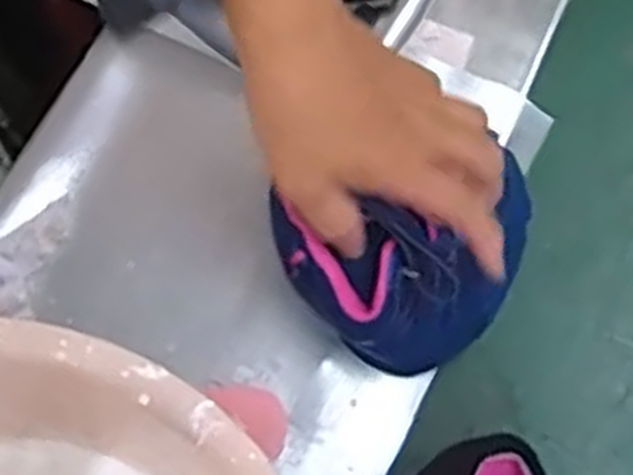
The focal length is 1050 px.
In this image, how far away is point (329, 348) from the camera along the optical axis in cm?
55.4

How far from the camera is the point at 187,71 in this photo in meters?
0.603

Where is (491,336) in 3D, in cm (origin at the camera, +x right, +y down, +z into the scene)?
(9.8, 5.4, 58.1)

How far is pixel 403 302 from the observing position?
507 millimetres

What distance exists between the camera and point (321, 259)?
0.501m

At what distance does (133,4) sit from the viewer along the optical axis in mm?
435

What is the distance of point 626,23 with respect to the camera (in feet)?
2.087

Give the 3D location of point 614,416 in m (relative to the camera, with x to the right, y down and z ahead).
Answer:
(0.161, 0.096, 0.560)

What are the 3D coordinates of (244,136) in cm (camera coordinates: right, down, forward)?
(-4.0, -5.8, 59.5)

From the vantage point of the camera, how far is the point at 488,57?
60.8cm

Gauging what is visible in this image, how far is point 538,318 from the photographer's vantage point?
22.92 inches

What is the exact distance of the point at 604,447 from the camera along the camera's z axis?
0.555 metres
